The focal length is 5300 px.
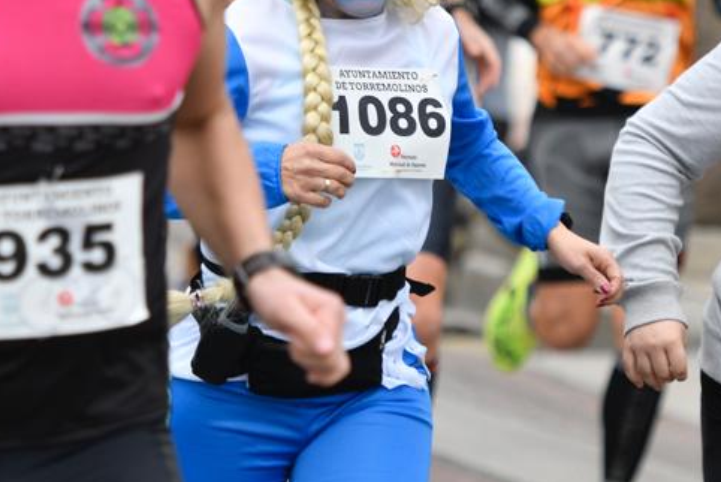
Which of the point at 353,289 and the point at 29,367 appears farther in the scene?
the point at 353,289

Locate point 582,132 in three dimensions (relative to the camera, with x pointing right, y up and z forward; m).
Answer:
(0.62, 0.30, 14.85)

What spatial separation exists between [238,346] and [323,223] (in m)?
0.29

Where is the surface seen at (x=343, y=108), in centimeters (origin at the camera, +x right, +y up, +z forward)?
(-3, 23, 927)

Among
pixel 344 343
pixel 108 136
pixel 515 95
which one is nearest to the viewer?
pixel 108 136

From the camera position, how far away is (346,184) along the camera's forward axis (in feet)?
29.0

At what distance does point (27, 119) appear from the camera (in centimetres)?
656

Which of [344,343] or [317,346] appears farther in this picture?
[344,343]

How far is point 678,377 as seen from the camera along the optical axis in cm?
959

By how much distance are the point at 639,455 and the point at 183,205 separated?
22.1 feet

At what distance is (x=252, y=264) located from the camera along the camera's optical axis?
280 inches

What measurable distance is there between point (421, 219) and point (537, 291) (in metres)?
5.49

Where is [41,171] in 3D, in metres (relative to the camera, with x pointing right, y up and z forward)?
(-0.40, 0.09, 6.62)

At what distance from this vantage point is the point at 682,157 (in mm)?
9876

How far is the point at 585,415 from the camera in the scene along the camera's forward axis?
1782 cm

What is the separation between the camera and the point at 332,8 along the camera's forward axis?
949 centimetres

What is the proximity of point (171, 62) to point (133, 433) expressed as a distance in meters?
0.51

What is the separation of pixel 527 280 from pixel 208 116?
6.69 m

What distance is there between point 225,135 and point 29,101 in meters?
0.83

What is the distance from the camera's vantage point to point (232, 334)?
8.99m

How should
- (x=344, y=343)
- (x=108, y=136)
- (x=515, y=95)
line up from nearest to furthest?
(x=108, y=136), (x=344, y=343), (x=515, y=95)

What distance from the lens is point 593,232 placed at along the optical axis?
48.4 feet

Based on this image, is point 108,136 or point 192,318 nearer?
point 108,136
